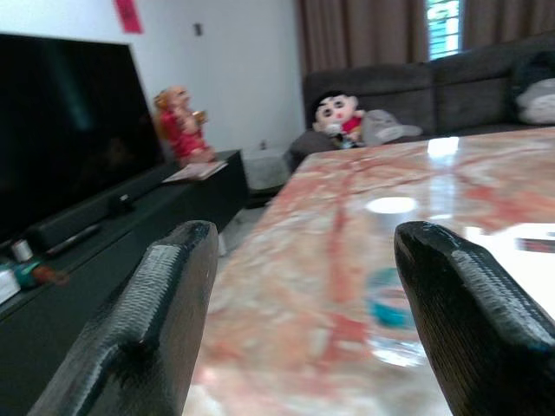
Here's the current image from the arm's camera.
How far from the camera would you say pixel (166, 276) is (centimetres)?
6.5
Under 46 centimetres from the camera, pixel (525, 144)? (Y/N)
N
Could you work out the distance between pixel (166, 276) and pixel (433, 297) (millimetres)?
57
